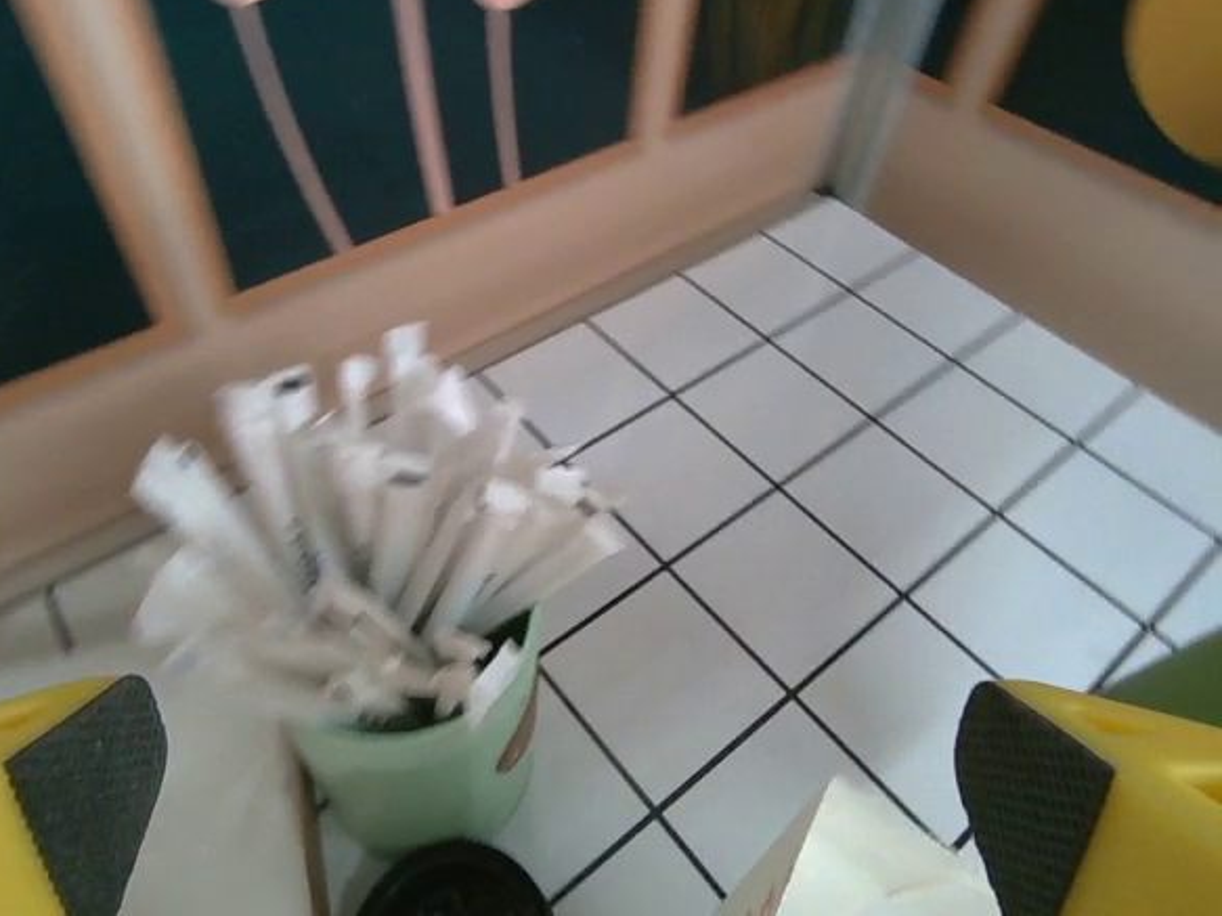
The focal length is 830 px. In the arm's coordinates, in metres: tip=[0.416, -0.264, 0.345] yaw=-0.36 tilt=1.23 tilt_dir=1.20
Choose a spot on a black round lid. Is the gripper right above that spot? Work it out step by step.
Black round lid: pixel (451, 879)
Going straight down, the gripper lands: below the picture
Error right in the picture ≈ -0.030 m
Error up in the picture ≈ 0.062 m
Picture right, in the arm's axes = (cos(yaw), sin(yaw)) = (cos(-0.36), sin(-0.36)) = (0.936, -0.352)
Picture up, in the arm's axes = (-sin(yaw), cos(yaw)) = (0.352, 0.936)
Move = error right × picture right + error up × picture up = -0.030 × (0.936, -0.352) + 0.062 × (0.352, 0.936) = (-0.006, 0.069) m
Target = tip + move = (0.416, -0.264) + (-0.006, 0.069) = (0.410, -0.195) m
Distance to move = √((-0.006)² + 0.069²) = 0.069 m
Lined up (within 0.02 m)? 0.069 ≥ 0.02, so no
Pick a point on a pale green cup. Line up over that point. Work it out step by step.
Pale green cup: pixel (447, 780)
Going straight down, the gripper lands: below the picture
Error right in the picture ≈ -0.029 m
Error up in the picture ≈ 0.075 m
Picture right, in the arm's axes = (cos(yaw), sin(yaw)) = (cos(-0.36), sin(-0.36)) = (0.936, -0.352)
Picture up, in the arm's axes = (-sin(yaw), cos(yaw)) = (0.352, 0.936)
Move = error right × picture right + error up × picture up = -0.029 × (0.936, -0.352) + 0.075 × (0.352, 0.936) = (-0.001, 0.080) m
Target = tip + move = (0.416, -0.264) + (-0.001, 0.080) = (0.415, -0.184) m
Distance to move = √((-0.001)² + 0.080²) = 0.080 m
Lined up before moving (within 0.02 m)? 0.080 ≥ 0.02, so no
